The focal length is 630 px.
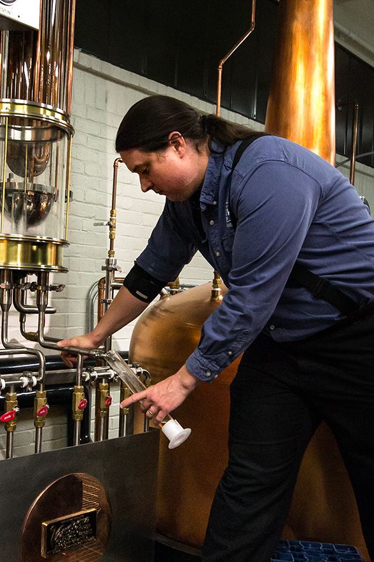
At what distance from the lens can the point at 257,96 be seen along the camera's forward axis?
190 inches

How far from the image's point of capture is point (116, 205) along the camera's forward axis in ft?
11.6

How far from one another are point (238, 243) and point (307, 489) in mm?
895

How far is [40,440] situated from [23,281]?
549 millimetres

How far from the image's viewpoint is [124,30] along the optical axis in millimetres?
3717

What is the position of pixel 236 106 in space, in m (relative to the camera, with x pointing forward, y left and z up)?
(4.61, -0.35, 1.24)

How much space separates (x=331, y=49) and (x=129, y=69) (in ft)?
4.34

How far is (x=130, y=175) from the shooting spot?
3824 mm

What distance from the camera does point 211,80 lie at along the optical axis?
438 cm

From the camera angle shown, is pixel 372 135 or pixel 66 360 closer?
pixel 66 360

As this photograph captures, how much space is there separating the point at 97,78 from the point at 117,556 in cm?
260

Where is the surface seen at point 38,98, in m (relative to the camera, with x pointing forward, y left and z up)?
(2.15, 0.51, 0.61)

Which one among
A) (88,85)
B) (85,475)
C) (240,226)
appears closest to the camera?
(240,226)

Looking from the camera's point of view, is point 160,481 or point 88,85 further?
point 88,85

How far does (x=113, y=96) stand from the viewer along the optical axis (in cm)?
369

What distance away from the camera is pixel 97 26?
3.55 metres

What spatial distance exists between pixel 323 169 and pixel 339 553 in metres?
1.11

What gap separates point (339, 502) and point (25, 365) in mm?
1540

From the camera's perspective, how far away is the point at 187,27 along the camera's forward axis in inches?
163

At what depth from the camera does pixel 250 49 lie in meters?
4.72

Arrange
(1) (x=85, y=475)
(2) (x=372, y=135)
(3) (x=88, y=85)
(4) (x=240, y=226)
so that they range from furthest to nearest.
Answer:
(2) (x=372, y=135)
(3) (x=88, y=85)
(1) (x=85, y=475)
(4) (x=240, y=226)

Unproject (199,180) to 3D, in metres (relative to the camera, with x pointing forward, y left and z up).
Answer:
(1.72, -0.03, 0.27)

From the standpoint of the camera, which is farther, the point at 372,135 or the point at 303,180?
the point at 372,135
